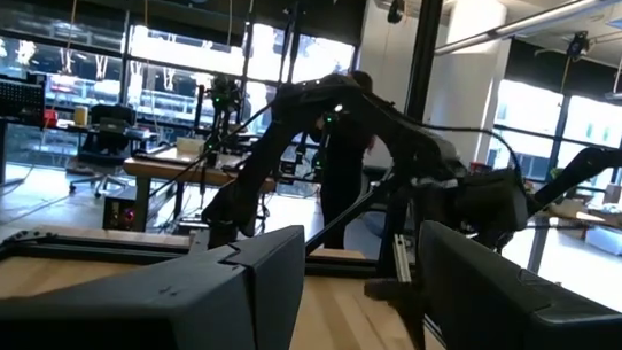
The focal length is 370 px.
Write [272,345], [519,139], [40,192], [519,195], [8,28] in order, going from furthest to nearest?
[519,139], [8,28], [40,192], [519,195], [272,345]

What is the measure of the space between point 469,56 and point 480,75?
291 millimetres

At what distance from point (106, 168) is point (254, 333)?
399.5cm

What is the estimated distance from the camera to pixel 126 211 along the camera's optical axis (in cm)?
245.9

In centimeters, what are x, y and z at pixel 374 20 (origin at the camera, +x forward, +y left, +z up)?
(482.5, -84.1, 203.5)

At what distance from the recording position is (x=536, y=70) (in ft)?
16.893

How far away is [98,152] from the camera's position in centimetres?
360.0

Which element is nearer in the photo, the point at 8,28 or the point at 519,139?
the point at 8,28

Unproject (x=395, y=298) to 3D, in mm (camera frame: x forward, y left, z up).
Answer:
(457, -105, -154)

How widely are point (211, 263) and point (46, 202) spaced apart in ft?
13.287

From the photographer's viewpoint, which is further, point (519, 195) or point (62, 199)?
point (62, 199)

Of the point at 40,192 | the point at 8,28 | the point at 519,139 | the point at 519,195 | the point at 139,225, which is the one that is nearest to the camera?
the point at 519,195

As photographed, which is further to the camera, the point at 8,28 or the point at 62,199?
the point at 8,28

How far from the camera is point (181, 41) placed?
447.2 centimetres

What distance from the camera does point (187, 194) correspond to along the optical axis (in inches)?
121.67

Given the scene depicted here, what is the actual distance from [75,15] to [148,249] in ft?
14.971

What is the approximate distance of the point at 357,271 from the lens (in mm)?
818

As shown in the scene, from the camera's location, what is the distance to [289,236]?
0.094 m

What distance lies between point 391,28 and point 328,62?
0.945 metres

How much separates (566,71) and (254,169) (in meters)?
6.008

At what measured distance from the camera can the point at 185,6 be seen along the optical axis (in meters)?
4.444

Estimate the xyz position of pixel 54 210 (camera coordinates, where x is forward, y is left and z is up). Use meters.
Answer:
(3.189, 2.150, -0.298)

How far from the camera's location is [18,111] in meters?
3.436
